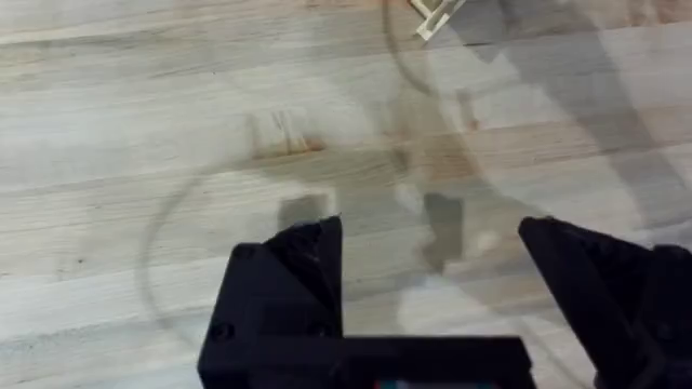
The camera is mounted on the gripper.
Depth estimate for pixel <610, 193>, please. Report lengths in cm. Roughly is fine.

Approximately 44 centimeters

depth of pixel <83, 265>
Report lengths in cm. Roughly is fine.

Approximately 38 centimeters

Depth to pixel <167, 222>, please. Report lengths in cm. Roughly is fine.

Approximately 39 centimeters

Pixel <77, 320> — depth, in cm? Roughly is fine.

Approximately 38 centimeters

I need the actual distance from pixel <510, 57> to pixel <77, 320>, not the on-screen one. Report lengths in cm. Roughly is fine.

Approximately 51 centimeters

